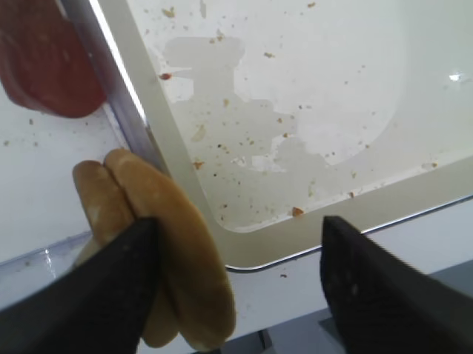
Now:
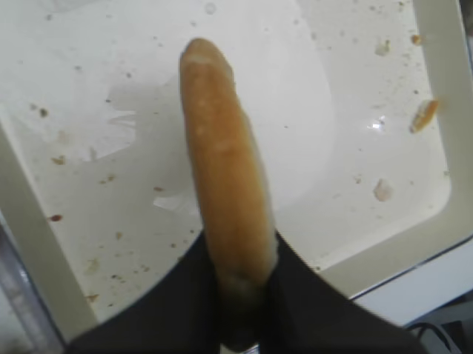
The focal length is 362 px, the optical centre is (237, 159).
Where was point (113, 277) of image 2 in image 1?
[218, 146]
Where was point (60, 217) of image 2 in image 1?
[169, 76]
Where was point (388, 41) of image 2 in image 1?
out of view
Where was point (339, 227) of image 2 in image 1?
[466, 116]
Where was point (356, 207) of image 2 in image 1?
out of view
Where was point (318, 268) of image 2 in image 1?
[434, 161]
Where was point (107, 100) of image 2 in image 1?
out of view
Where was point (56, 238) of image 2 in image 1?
[167, 98]
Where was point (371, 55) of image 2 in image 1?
out of view
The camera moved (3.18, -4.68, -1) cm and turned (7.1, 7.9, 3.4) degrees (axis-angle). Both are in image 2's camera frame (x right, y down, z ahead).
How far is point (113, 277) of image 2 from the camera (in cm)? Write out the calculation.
Same point in image 1: (218, 146)
Lens distortion: small
Without the rotation = (218, 146) rotated by (-7.1, -7.9, -3.4) degrees = (168, 194)
Disparity in y = 194 − 277 = -83 px
Pixels from centre = 194 − 159 = 35 px
Depth = (focal length × move down − pixels from centre × move ahead) ÷ disparity = (362 × (-4.68) − 35 × (-1)) ÷ (-83) = (-1694.16 − (-35)) ÷ (-83) = -1659.16 ÷ (-83) = 20.0 cm
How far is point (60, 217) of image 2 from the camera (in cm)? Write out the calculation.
Same point in image 1: (169, 76)
Lens distortion: small
Without the rotation = (169, 76) rotated by (-7.1, -7.9, -3.4) degrees = (114, 126)
Disparity in y = 126 − 217 = -91 px
Pixels from centre = 126 − 159 = -33 px
Depth = (focal length × move down − pixels from centre × move ahead) ÷ disparity = (362 × (-4.68) − (-33) × (-1)) ÷ (-91) = (-1694.16 − 33) ÷ (-91) = -1727.16 ÷ (-91) = 19.0 cm
